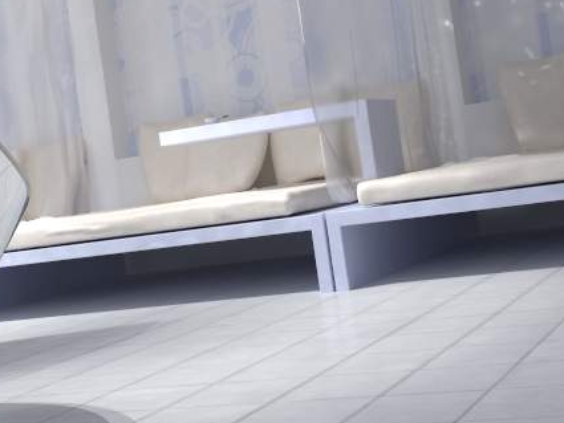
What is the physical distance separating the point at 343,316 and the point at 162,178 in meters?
3.33

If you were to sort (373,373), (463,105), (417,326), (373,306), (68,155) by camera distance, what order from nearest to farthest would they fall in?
(373,373) → (417,326) → (373,306) → (463,105) → (68,155)

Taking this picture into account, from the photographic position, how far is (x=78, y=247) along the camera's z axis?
16.1ft

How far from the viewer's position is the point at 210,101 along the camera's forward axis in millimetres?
7101

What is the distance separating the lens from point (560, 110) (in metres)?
5.96

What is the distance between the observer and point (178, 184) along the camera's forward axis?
6.84 m

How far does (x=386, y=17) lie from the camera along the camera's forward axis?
547 centimetres

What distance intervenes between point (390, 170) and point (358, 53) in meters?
0.53

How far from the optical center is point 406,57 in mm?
5631

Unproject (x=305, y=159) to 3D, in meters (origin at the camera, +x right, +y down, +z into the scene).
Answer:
(0.13, -0.29, 6.45)

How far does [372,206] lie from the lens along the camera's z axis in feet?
14.8

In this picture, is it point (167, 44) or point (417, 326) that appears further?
point (167, 44)

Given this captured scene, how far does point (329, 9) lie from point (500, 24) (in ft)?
6.16

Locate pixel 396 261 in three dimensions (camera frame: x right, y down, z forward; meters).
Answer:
(0.48, 0.21, 4.97)

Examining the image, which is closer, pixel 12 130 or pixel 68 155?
pixel 12 130

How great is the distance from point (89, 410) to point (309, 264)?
10.9ft

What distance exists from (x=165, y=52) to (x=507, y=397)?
17.4ft

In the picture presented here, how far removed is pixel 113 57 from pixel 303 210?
9.89 ft

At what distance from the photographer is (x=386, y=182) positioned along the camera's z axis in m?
4.37

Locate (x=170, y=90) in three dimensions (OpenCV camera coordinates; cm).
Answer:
(-68, -74, 721)

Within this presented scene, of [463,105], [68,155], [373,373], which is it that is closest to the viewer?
[373,373]

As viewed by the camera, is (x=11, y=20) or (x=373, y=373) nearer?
(x=373, y=373)

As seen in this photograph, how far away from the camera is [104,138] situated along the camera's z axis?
7190 mm
